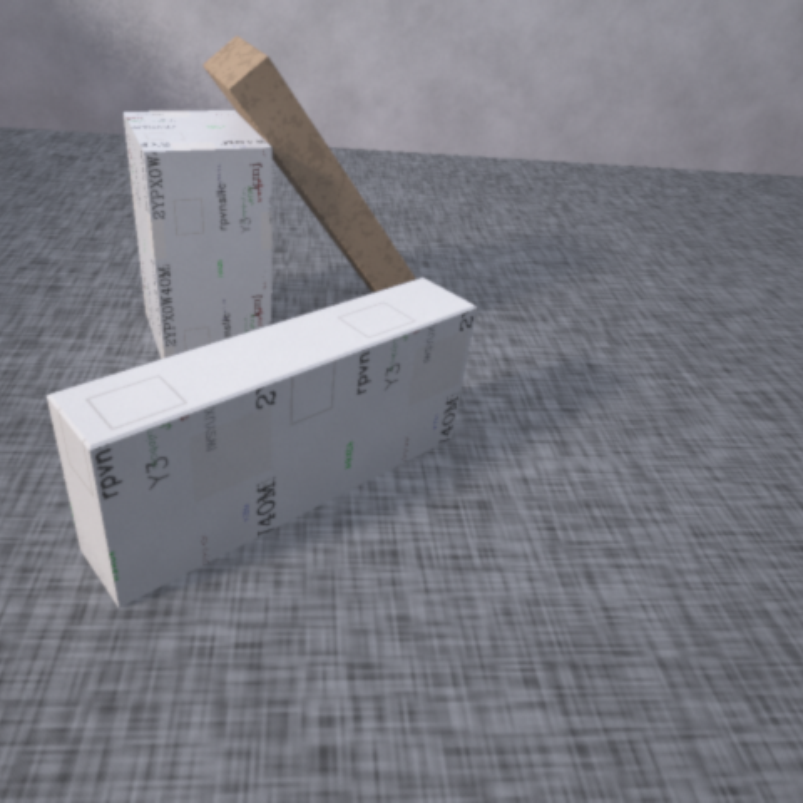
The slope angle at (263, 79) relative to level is 90°.
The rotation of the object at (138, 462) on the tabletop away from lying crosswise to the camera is 43°.
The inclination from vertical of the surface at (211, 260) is 0°.
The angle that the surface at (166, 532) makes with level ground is 90°.
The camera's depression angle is 35°.
